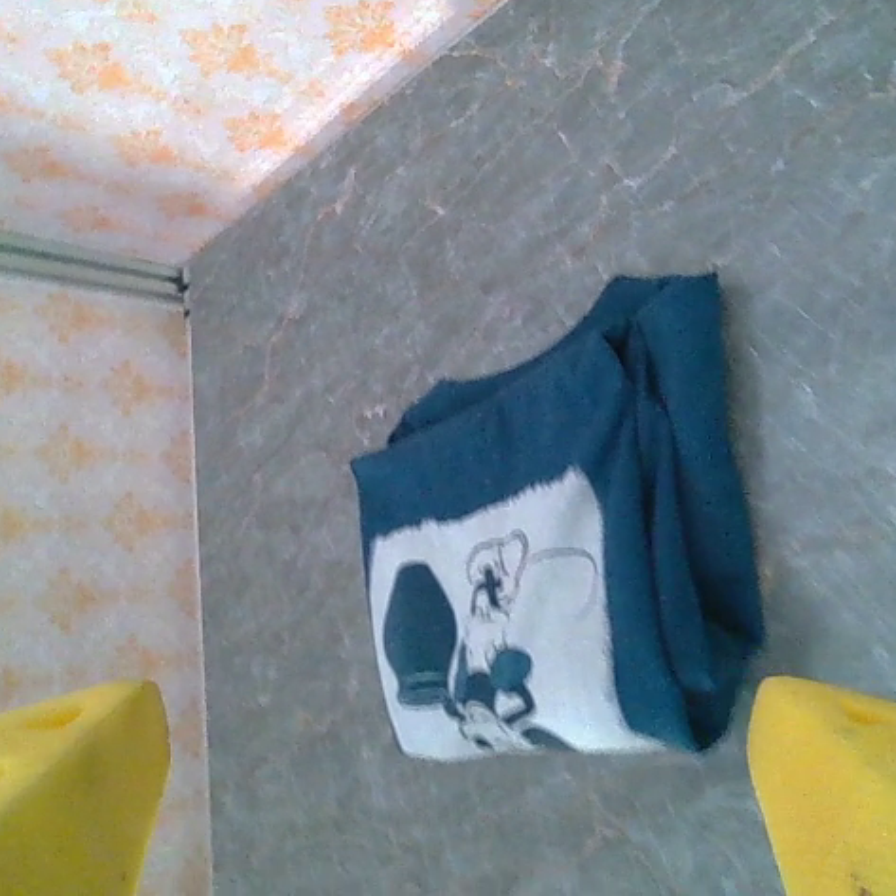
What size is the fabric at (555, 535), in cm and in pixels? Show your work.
Real span ≈ 17.7 cm
Edges: (533, 361), (584, 750)
Apparent span = sqrt((584 - 533)^2 + (750 - 361)^2) = 392 px
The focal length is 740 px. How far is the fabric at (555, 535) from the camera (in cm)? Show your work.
Depth = focal length * real span / apparent span = 740 * 17.7 / 392 = 33.4 cm
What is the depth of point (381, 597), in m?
0.426
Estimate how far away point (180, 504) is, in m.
0.790
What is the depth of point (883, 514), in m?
0.275
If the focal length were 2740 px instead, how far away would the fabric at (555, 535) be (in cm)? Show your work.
Depth = focal length * real span / apparent span = 2740 * 17.7 / 392 = 123.7 cm
